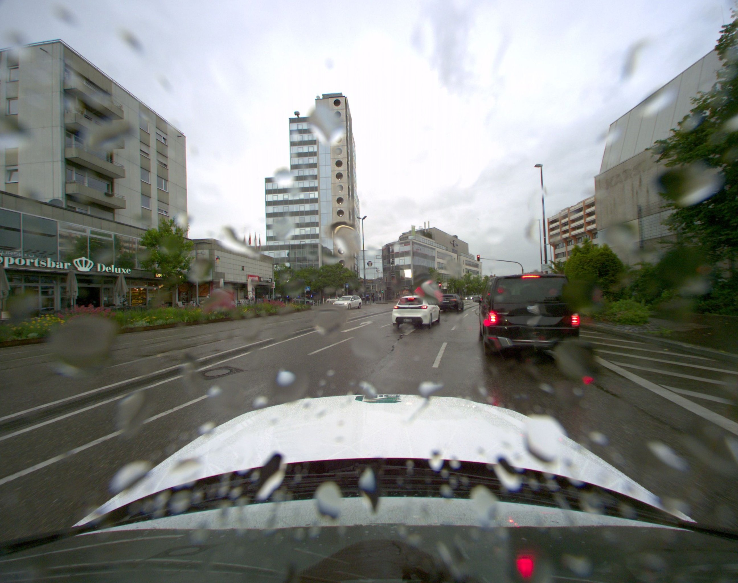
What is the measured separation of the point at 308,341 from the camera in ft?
30.0

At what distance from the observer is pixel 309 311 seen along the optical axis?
1036 inches

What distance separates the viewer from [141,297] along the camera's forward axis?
2948 centimetres

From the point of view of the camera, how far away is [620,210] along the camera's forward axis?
21.5 m

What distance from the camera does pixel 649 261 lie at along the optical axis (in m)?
16.9

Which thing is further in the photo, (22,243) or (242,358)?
(22,243)

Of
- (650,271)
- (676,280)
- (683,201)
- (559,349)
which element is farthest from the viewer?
(650,271)

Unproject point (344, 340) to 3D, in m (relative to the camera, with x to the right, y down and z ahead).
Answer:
(-1.00, 1.67, 9.24)

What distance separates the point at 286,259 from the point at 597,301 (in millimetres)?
75778

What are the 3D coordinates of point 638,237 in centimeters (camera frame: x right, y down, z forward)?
(1937, -381, 2027)

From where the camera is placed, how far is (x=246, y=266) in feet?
123

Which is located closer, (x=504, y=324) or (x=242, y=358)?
(x=504, y=324)

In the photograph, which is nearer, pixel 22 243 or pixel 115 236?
pixel 22 243

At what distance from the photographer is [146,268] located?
75.6 ft

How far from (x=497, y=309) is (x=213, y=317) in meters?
15.9

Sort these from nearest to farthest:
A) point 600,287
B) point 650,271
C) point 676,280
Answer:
1. point 600,287
2. point 676,280
3. point 650,271

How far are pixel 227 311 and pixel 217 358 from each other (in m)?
12.3

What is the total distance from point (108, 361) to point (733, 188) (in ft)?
71.7

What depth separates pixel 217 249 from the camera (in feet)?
103

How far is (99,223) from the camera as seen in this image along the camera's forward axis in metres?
22.0

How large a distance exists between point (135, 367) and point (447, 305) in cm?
1880

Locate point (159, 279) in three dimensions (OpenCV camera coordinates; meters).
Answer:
(-20.13, -0.97, 25.86)

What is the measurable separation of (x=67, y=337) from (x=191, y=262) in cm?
2218
